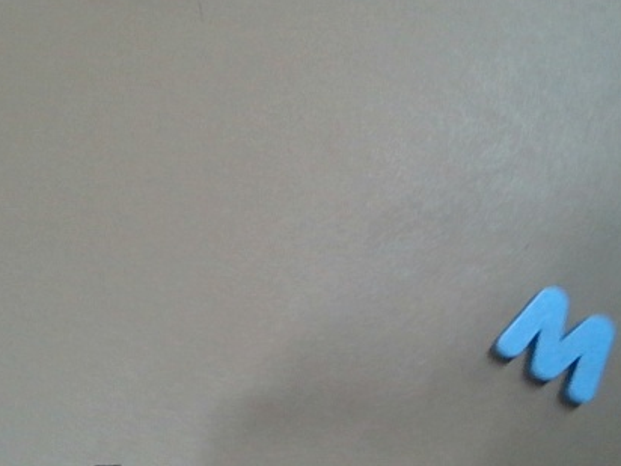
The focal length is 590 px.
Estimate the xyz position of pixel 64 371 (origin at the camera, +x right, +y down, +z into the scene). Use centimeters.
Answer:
(-9.2, 5.2, 21.9)

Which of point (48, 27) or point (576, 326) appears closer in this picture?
point (576, 326)

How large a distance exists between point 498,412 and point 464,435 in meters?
0.01

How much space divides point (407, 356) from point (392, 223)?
2.04 inches

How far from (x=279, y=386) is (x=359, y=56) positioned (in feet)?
0.46

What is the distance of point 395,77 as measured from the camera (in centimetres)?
24.6

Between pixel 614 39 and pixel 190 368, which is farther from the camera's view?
pixel 614 39

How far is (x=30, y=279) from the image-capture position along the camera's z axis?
229 millimetres

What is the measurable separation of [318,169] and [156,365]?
0.10 m

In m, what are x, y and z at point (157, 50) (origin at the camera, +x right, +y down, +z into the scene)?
(-0.064, -0.076, 0.254)

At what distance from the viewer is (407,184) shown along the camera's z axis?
233 millimetres

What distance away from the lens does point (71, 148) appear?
0.799 feet

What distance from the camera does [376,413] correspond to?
0.21 meters

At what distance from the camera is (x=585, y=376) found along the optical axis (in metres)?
0.20

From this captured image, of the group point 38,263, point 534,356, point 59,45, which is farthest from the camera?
point 59,45

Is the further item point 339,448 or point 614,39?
point 614,39

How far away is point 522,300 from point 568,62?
4.08 inches

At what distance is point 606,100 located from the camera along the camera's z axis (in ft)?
0.78

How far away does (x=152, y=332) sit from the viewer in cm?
22.1

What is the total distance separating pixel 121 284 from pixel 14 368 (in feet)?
0.17

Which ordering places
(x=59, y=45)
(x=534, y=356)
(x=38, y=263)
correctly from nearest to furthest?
(x=534, y=356) → (x=38, y=263) → (x=59, y=45)

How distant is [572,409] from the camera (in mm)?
206

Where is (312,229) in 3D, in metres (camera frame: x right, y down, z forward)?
(0.001, -0.001, 0.229)
